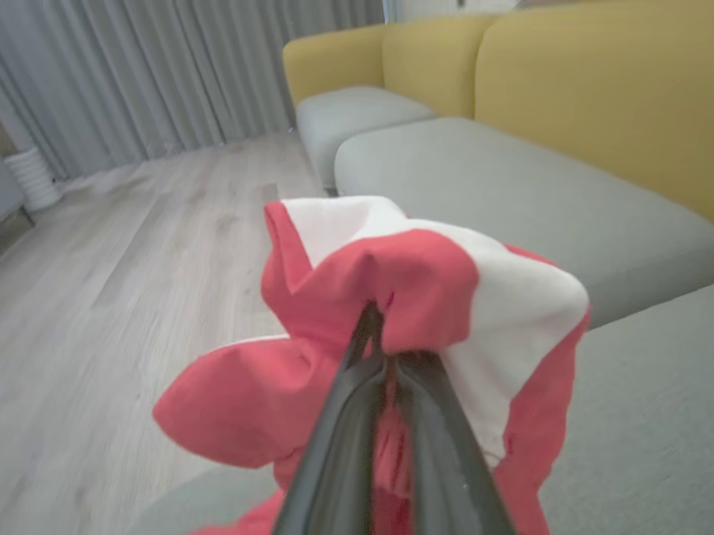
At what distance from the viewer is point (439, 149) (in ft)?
3.42

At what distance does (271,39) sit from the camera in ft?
9.76

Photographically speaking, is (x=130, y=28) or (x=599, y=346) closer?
(x=599, y=346)

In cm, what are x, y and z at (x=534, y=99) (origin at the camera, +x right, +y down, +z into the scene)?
(54.0, -51.5, 107.8)

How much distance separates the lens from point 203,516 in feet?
1.06

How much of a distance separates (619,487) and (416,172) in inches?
31.19

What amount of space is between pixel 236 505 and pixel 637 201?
0.81 meters

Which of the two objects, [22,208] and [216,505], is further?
[22,208]

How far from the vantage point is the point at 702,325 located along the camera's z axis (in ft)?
1.23

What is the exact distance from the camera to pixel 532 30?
3.461 ft

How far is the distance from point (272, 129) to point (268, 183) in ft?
4.42

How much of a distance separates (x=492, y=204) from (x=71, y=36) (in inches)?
133.84

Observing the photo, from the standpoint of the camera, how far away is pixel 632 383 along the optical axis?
13.04 inches

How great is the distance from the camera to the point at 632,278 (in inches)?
20.91

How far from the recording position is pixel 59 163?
304.3cm

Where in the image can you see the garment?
[396, 282]

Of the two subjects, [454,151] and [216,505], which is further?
[454,151]

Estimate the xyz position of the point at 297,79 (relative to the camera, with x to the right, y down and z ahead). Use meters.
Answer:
(-0.385, -1.222, 2.445)
